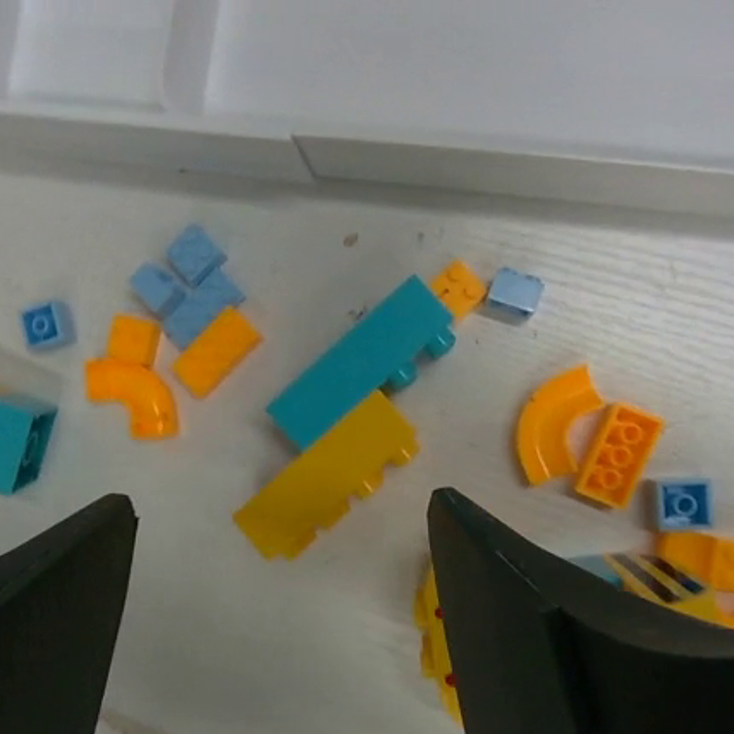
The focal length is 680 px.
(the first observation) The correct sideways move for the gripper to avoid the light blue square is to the right.
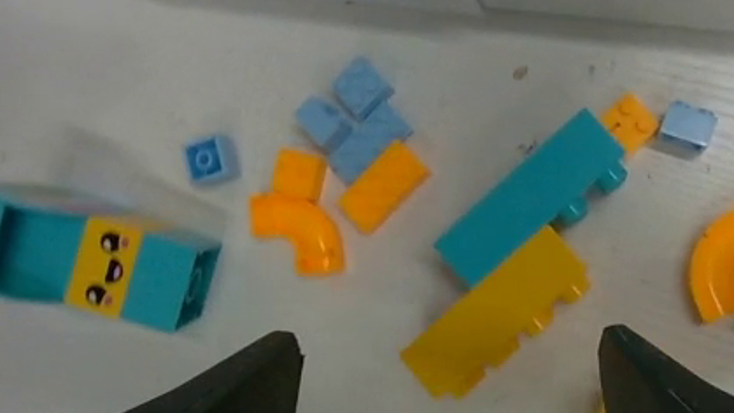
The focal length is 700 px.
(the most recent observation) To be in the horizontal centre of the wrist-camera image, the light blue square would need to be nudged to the right.
